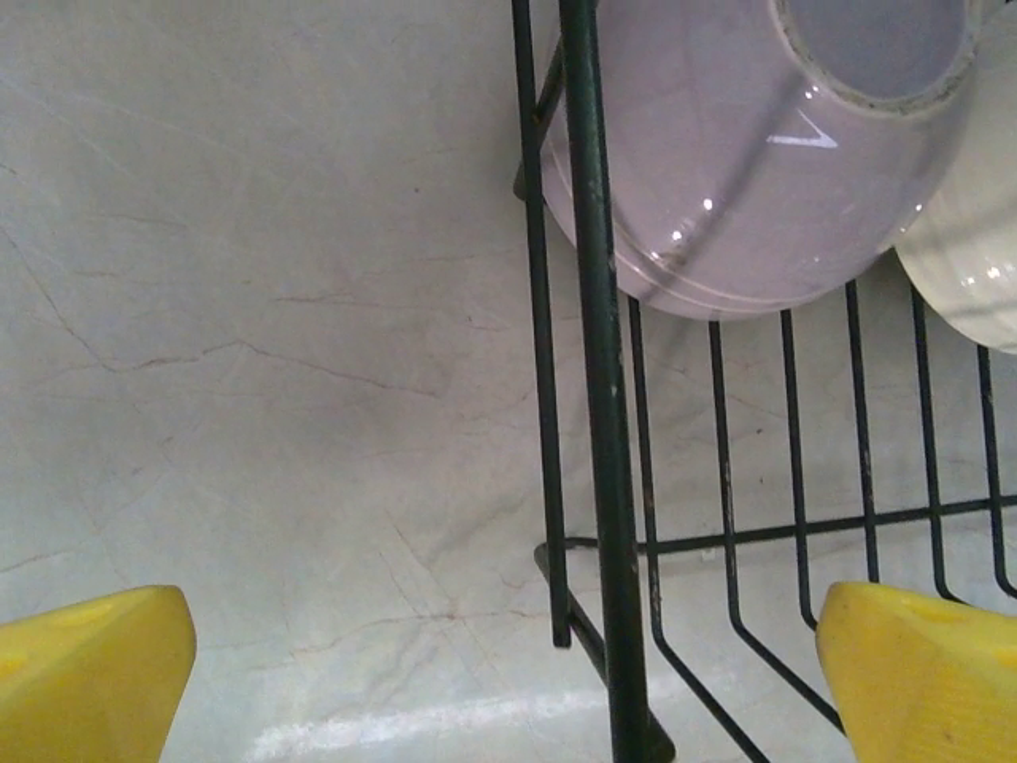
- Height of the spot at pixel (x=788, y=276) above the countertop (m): 0.064
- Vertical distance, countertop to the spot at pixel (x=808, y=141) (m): 0.090
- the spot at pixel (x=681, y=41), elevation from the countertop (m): 0.082
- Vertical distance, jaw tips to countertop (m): 0.098
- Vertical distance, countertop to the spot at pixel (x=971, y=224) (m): 0.053
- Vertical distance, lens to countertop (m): 0.191
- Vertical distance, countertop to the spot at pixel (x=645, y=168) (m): 0.069
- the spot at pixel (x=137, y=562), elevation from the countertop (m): 0.000
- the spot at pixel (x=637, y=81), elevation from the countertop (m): 0.073
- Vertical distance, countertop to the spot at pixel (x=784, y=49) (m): 0.091
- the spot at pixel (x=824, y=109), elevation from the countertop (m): 0.091
